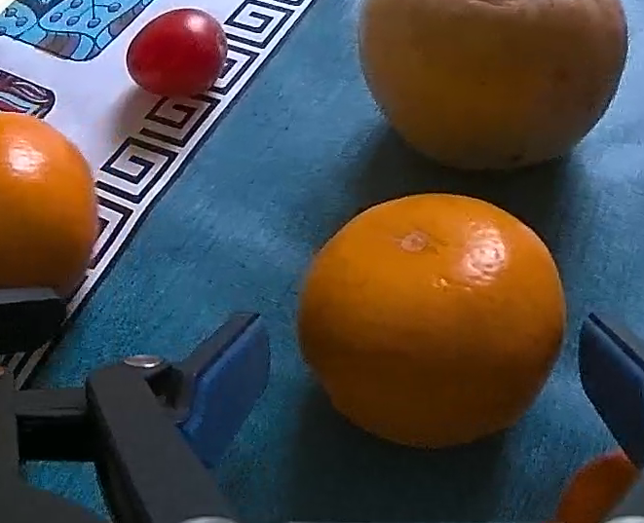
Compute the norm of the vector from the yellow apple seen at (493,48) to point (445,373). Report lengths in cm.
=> The yellow apple seen at (493,48) and point (445,373) sit about 8.4 cm from each other.
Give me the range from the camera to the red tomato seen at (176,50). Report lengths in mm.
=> The z-distance from the camera to the red tomato seen at (176,50) is 223 mm.
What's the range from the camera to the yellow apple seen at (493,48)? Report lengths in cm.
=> From where the picture was taken, the yellow apple seen at (493,48) is about 16.4 cm away.
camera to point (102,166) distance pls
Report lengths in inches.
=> Point (102,166) lies at roughly 8.9 in from the camera.
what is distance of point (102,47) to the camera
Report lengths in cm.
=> Point (102,47) has a depth from the camera of 25.7 cm.
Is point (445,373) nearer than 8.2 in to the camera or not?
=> Yep.
